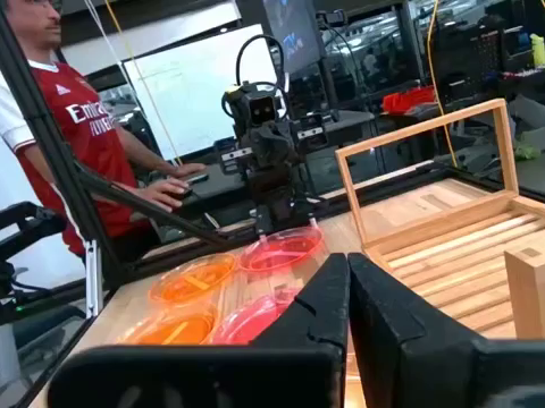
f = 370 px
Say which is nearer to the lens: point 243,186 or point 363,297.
Point 363,297
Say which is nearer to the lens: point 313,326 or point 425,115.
Point 313,326
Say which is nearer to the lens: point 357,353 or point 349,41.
Point 357,353
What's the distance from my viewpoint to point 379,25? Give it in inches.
132.1 inches
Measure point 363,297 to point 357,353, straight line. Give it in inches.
0.7 inches
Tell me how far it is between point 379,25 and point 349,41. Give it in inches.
12.6 inches
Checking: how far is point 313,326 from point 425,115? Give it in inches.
98.5 inches
